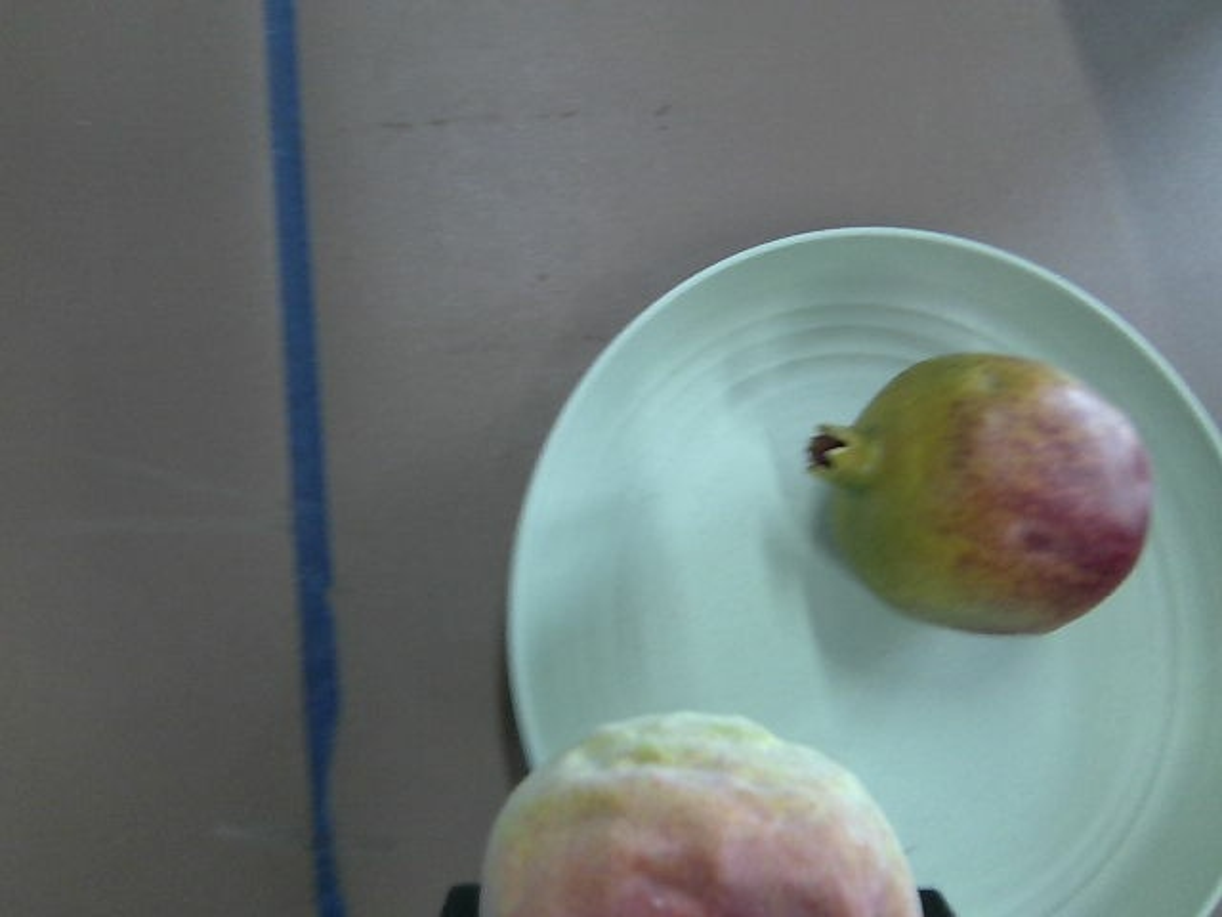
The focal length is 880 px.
### Planning a pinch grasp: is the pomegranate near 995,493 narrower than the 0.1 m finger gap?
(a) Yes (b) No
(a)

### Compute the depth of the pomegranate near 995,493 in camera coordinates.
(a) 0.142 m (b) 0.209 m
(b)

